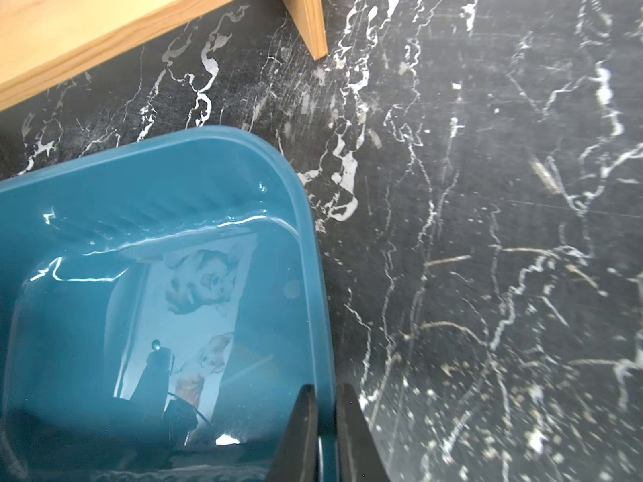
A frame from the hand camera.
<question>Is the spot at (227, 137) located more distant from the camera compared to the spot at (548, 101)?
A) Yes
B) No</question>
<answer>B</answer>
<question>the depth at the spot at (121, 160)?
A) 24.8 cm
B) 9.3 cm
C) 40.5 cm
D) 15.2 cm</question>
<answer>D</answer>
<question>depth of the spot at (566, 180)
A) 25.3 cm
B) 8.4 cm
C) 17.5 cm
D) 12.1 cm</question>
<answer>C</answer>
